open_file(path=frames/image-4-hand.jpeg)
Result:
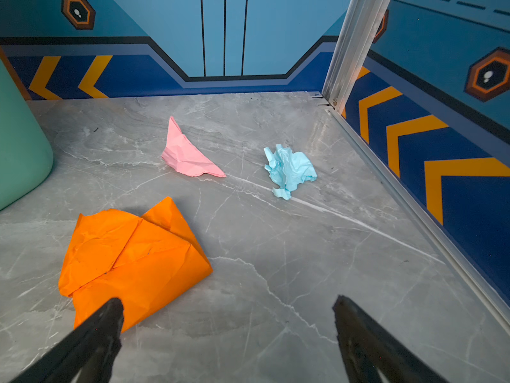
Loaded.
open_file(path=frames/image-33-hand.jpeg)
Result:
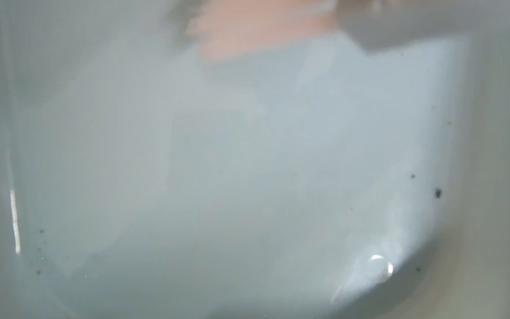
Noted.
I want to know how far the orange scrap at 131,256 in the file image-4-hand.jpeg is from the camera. 157 millimeters
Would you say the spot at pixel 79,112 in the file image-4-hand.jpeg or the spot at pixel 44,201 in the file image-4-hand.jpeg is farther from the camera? the spot at pixel 79,112 in the file image-4-hand.jpeg
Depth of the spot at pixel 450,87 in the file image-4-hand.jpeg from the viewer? 291 millimeters
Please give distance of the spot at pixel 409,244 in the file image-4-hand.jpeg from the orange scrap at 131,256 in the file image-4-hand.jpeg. 254 millimeters
